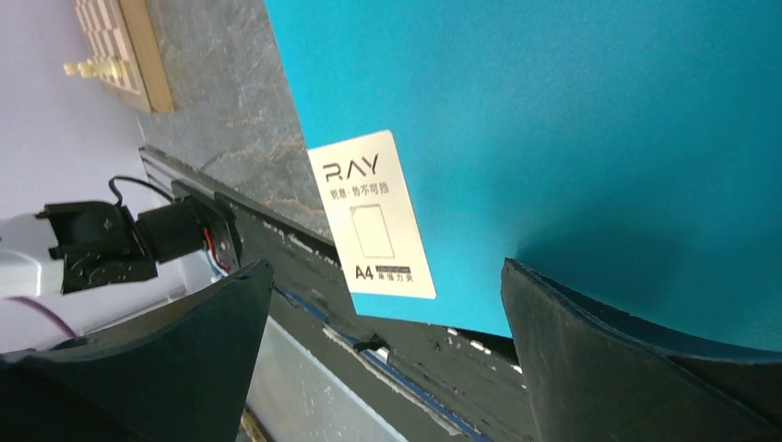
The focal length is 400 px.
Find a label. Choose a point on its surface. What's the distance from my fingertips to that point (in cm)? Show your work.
Where the fingertips would meet: at (386, 268), depth ~ 14.9 cm
Label: at (357, 168), depth ~ 18.5 cm
Forward = object depth - fingertip depth = 18.5 - 14.9 = 3.6 cm
Right of the fingertips ~ -1.4 cm
Down from the fingertips ~ -4.2 cm
Total distance = sqrt(forward**2 + right**2 + down**2) = sqrt(3.6**2 + (-1.4)**2 + (-4.2)**2) = 5.7 cm
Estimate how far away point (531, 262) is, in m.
0.146
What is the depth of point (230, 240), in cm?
40.6
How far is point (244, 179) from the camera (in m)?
0.348
